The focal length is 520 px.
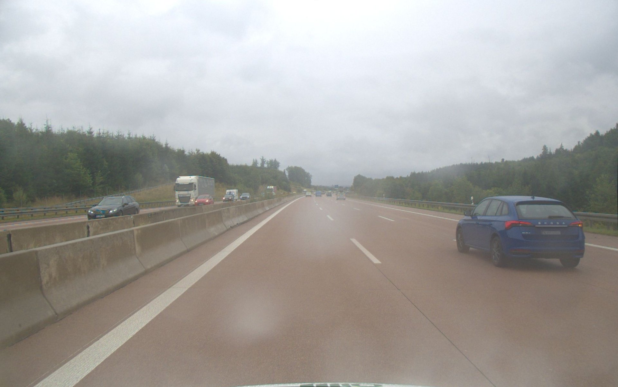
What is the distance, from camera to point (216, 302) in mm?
7140

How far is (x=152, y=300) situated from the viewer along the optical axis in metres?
7.20

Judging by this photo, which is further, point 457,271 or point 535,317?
point 457,271

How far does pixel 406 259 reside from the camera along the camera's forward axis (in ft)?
39.0

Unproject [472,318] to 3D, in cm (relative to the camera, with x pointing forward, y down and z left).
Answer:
(638, 149, -194)

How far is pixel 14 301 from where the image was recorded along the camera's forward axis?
5433 millimetres

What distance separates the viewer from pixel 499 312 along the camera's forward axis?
6.75 m

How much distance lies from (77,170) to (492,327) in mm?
82890

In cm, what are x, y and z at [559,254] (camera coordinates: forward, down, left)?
(907, 107, -428)

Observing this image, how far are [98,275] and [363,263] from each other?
5631 mm

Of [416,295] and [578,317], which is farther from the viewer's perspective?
[416,295]

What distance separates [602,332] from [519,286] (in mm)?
2810

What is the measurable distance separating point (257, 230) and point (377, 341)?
49.5ft

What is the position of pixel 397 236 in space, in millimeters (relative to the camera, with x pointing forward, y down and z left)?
(18208, 1530, -2921)

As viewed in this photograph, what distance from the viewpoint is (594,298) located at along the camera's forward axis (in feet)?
25.1

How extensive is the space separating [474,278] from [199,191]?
66287mm

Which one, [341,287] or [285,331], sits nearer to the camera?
[285,331]

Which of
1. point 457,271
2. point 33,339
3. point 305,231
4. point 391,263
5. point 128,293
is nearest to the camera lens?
point 33,339

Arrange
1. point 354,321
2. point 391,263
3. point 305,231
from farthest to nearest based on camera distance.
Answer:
point 305,231, point 391,263, point 354,321

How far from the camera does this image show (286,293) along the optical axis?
7.86m

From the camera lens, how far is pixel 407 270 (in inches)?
412

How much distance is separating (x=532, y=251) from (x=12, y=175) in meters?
72.0

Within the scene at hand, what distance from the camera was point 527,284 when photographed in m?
8.95
